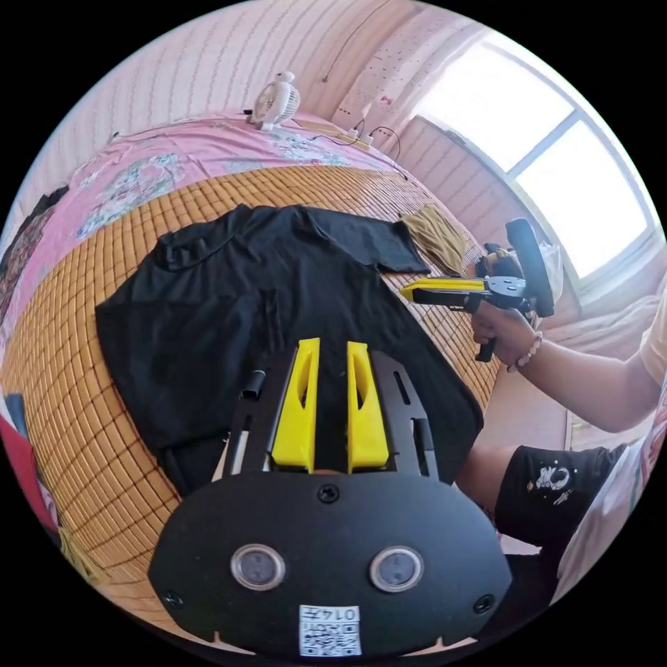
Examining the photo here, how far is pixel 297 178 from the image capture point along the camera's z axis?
41.4 cm

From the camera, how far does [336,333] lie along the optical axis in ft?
0.949

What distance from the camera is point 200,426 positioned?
7.14 inches

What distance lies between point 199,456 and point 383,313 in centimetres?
34.3

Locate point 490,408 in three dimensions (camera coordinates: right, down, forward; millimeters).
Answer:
(396, 175, 393)

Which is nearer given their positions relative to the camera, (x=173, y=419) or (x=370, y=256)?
(x=173, y=419)

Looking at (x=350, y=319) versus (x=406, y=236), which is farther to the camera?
(x=406, y=236)

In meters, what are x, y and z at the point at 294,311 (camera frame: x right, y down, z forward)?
(-0.062, -0.042, 0.278)

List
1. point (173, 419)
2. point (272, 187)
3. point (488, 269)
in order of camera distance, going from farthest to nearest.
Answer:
point (488, 269) → point (272, 187) → point (173, 419)

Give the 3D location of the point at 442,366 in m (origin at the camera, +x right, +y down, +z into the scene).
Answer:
(0.203, 0.051, 0.343)

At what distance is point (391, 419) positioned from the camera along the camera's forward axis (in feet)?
0.240

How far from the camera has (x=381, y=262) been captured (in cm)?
37.2

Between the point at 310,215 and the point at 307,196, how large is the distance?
0.102 m

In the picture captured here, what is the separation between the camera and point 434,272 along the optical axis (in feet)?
1.513

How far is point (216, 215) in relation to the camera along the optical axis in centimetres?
28.6

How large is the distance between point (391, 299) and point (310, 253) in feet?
0.552

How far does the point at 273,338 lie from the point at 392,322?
20.0 cm

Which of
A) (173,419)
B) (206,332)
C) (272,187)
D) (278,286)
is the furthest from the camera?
(272,187)

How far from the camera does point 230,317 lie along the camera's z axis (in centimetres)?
24.1

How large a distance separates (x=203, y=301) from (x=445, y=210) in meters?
1.053

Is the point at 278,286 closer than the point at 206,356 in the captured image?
No

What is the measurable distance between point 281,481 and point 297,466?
1.2 cm

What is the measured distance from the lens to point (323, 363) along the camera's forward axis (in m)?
0.268
